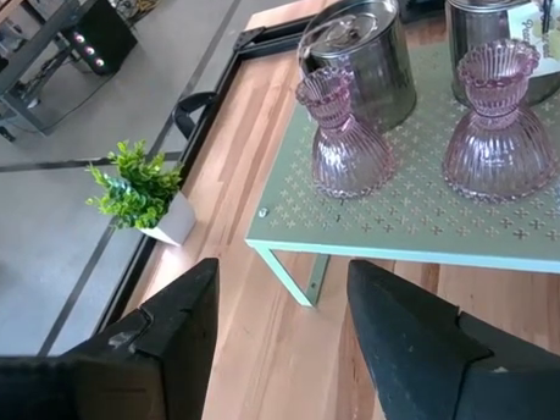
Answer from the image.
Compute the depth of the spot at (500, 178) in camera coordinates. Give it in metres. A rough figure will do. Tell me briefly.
The spot at (500, 178) sits about 0.27 metres away.

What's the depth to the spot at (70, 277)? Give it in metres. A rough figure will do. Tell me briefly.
1.97 metres.

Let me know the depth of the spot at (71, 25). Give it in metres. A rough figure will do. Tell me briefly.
Approximately 3.10 metres.

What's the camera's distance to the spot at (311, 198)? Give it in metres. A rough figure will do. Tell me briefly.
Depth: 0.35 metres.

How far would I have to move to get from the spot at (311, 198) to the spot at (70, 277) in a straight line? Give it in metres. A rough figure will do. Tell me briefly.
Just about 2.01 metres.

